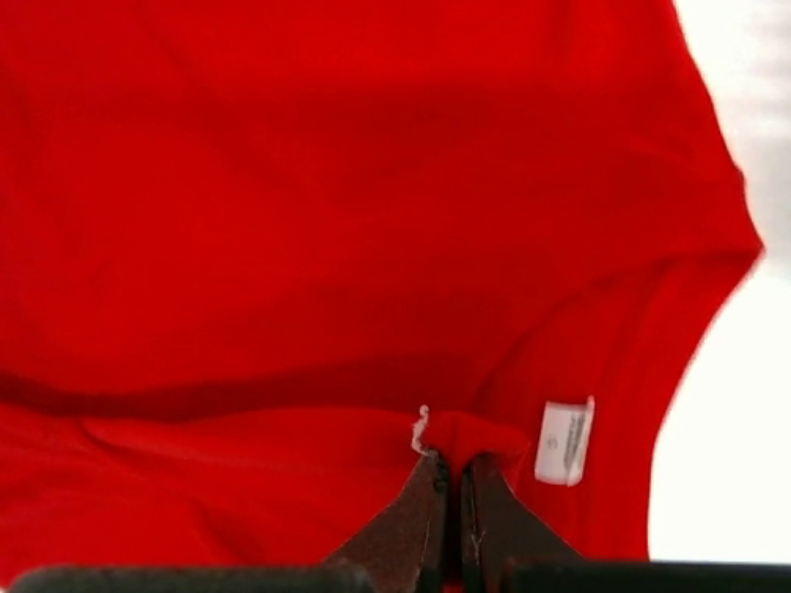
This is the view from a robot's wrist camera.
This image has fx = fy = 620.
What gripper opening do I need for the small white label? 0.6 inches.
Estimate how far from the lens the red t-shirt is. 8.2 inches.
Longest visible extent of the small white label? 1.1 inches.
